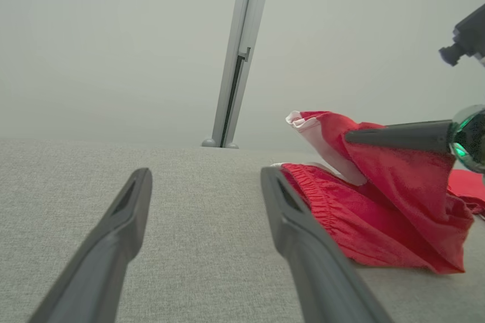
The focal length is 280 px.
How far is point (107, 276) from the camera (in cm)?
6.5
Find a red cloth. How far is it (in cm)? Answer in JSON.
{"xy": [395, 221], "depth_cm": 26.5}
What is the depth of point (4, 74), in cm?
64.4
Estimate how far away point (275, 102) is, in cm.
78.1
